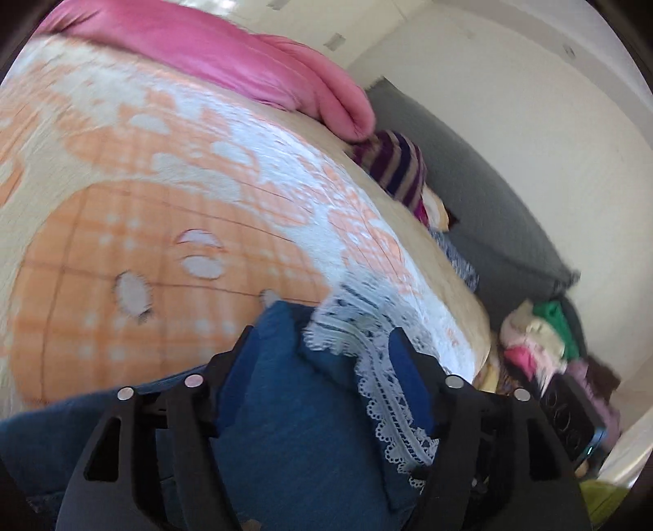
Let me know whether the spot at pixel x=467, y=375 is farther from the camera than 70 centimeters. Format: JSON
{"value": false}
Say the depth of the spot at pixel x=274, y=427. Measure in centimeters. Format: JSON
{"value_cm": 12.3}
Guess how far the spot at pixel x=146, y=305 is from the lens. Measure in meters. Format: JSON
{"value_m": 0.124}
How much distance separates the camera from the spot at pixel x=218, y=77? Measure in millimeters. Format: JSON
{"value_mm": 488}
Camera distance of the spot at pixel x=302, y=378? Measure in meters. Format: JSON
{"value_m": 0.157}
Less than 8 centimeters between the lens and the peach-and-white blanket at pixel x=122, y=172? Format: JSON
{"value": false}
